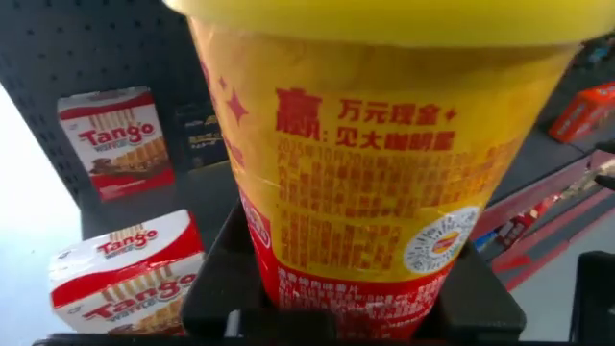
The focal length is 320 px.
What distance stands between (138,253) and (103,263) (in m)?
0.023

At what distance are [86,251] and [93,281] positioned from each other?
1.11 inches

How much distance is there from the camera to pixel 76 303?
202mm

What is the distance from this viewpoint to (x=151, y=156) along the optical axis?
389 millimetres

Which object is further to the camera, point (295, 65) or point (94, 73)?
point (94, 73)

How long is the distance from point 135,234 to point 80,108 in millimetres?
189

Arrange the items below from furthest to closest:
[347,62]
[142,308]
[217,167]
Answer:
[217,167] > [142,308] > [347,62]

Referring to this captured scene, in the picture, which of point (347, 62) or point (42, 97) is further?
point (42, 97)

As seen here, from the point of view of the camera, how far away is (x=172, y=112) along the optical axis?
1.372 feet

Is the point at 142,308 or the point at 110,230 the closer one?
the point at 142,308

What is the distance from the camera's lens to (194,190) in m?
0.441

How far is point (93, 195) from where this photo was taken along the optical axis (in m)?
0.402

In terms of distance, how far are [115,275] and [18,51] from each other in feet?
0.822

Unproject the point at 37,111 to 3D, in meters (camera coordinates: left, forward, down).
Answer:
(0.286, 0.330, -0.070)

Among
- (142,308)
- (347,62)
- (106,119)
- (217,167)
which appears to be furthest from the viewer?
(217,167)

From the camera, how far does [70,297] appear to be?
200 millimetres

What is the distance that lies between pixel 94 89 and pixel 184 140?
0.376ft

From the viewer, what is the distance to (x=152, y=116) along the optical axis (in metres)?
0.360

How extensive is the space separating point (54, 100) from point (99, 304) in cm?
24.4

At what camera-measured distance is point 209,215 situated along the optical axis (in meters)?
0.416

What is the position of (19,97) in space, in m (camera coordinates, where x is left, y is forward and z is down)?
(0.292, 0.316, -0.081)

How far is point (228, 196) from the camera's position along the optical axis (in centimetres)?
44.8

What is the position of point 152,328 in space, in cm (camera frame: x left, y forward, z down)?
(13.2, 26.5, 12.9)
